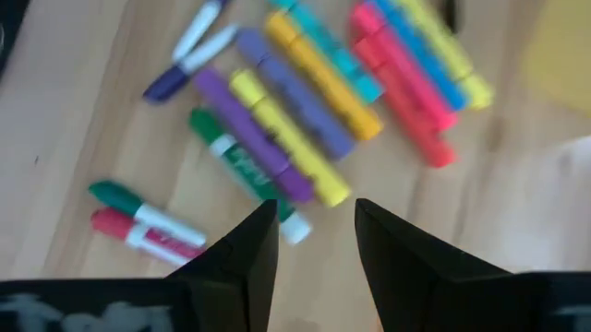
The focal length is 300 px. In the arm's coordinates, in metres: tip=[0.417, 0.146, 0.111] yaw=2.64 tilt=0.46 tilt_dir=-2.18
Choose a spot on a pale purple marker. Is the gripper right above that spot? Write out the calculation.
Pale purple marker: pixel (270, 156)
Where the gripper would land: (300, 204)
Offset right in the image ≈ -0.022 m
Offset up in the image ≈ 0.035 m
Image right, in the arm's axes = (cos(yaw), sin(yaw)) = (cos(2.64), sin(2.64)) = (-0.877, 0.481)
Image up, in the arm's axes = (-sin(yaw), cos(yaw)) = (-0.481, -0.877)
Move = offset right × image right + offset up × image up = -0.022 × (-0.877, 0.481) + 0.035 × (-0.481, -0.877) = (0.002, -0.041) m
Target = tip + move = (0.417, 0.146) + (0.002, -0.041) = (0.419, 0.105) m
Distance to move = √(0.002² + (-0.041)²) = 0.041 m
Lined up (within 0.02 m)? 0.041 ≥ 0.02, so no
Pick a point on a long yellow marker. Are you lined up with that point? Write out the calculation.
Long yellow marker: pixel (331, 188)
Where the gripper would land: (300, 204)
Offset right in the image ≈ 0.021 m
Offset up in the image ≈ 0.012 m
Image right, in the arm's axes = (cos(yaw), sin(yaw)) = (cos(2.64), sin(2.64)) = (-0.877, 0.481)
Image up, in the arm's axes = (-sin(yaw), cos(yaw)) = (-0.481, -0.877)
Move = offset right × image right + offset up × image up = 0.021 × (-0.877, 0.481) + 0.012 × (-0.481, -0.877) = (-0.024, 0.000) m
Target = tip + move = (0.417, 0.146) + (-0.024, 0.000) = (0.393, 0.146) m
Distance to move = √((-0.024)² + 0.000²) = 0.024 m
Lined up (within 0.02 m)? 0.024 ≥ 0.02, so no
